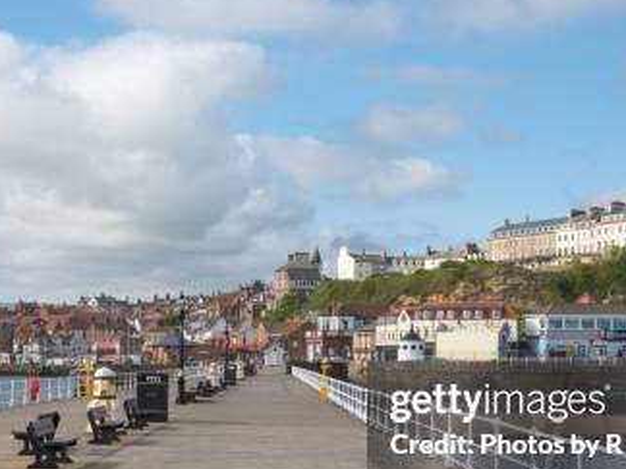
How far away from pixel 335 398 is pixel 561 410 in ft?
128

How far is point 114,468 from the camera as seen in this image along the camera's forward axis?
17617 millimetres

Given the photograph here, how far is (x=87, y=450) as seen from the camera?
823 inches

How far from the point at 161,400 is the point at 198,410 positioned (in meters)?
7.89

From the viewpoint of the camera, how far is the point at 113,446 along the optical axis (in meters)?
21.9

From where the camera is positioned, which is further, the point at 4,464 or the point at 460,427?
the point at 460,427

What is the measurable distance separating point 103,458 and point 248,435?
6.90 metres

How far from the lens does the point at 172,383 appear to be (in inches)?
2827

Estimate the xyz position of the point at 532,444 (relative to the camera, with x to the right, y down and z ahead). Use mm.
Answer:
(2710, 2612, 13167)

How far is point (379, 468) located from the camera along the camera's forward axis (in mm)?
18444

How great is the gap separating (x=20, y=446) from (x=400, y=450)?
7848 millimetres

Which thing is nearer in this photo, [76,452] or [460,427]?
[76,452]

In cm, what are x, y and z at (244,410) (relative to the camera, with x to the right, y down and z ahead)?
(-245, 630, 3762)

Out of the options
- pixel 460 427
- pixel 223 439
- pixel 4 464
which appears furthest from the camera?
pixel 460 427

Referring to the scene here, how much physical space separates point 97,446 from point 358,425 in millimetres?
10094

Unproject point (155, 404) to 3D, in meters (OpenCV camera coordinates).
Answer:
(-4.42, 4.78, 29.41)

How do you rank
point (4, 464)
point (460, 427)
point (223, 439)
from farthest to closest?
point (460, 427), point (223, 439), point (4, 464)

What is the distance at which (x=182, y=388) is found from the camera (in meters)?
41.0

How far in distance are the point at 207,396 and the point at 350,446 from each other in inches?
1033

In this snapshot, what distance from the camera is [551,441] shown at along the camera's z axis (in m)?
13.4

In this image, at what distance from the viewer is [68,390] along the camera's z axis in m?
51.6

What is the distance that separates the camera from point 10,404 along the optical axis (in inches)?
1545
